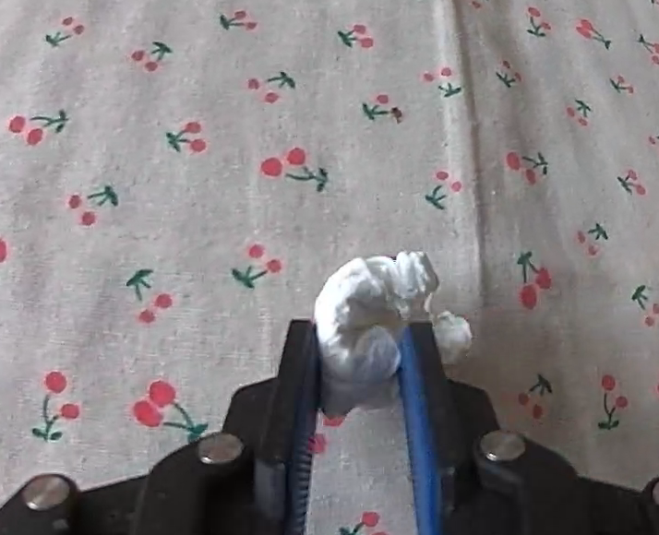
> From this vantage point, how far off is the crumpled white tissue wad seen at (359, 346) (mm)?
The depth is 114 millimeters.
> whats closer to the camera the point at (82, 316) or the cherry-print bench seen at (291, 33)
The point at (82, 316) is nearer the lens.
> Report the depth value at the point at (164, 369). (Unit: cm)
About 13.4 centimeters from the camera.
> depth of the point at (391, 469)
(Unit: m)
It's roughly 0.135 meters from the lens.
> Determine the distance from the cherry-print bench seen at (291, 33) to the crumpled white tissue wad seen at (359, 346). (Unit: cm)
roughly 11.2 centimeters
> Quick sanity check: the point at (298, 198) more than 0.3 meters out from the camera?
no
